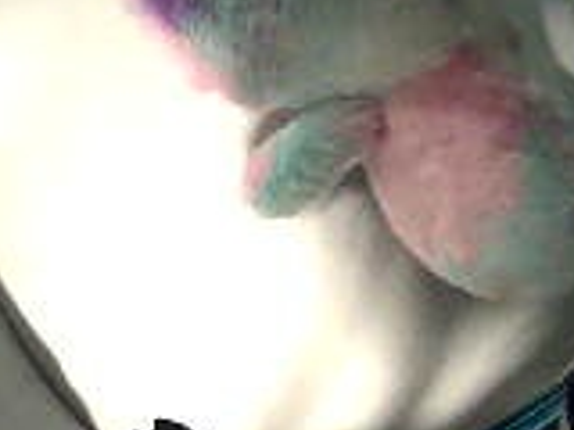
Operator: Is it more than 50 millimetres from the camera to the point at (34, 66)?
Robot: Yes.
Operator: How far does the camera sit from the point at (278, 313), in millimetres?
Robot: Roughly 124 millimetres.
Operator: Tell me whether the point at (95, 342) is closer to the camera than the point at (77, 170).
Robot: No.
